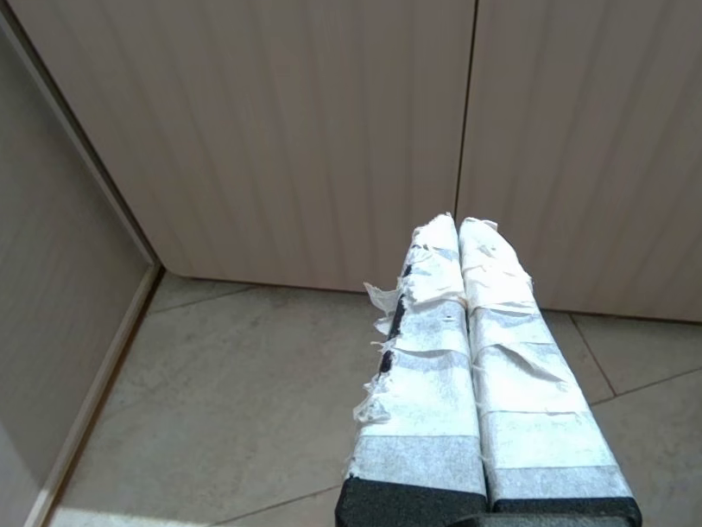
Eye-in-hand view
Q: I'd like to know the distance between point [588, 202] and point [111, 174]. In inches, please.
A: Just about 21.9in.
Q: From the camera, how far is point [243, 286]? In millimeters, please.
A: Point [243, 286] sits about 920mm away.
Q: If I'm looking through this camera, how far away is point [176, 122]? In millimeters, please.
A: Approximately 617mm.
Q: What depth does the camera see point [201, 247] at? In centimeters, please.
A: That's 80.7cm.
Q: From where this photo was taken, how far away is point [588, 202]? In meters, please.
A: About 0.606m from the camera.
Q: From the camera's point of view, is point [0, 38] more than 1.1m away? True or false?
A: False.
